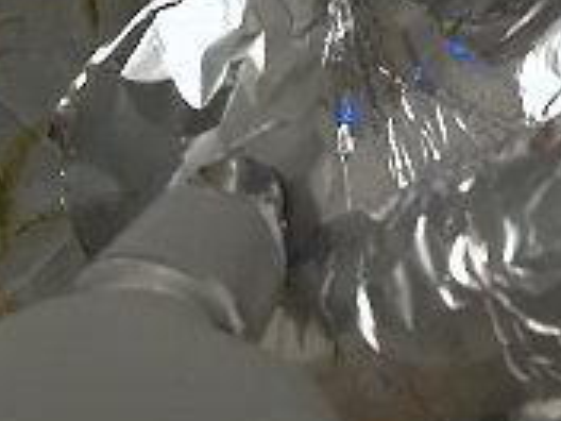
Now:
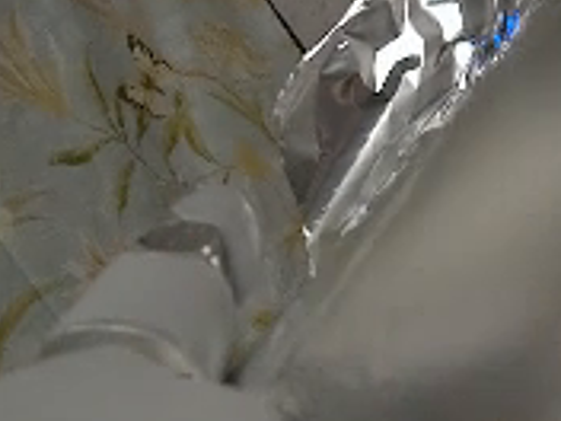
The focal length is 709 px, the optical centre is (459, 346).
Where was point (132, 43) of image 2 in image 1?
out of view
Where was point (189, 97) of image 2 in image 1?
out of view
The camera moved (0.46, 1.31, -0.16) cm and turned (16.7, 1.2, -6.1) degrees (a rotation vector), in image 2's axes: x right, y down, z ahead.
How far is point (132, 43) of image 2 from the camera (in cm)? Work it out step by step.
In image 1: out of view, so can't triangulate
Depth ≈ 64.9 cm
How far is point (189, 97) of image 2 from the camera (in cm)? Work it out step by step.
In image 1: out of view, so can't triangulate
Depth ≈ 67.4 cm
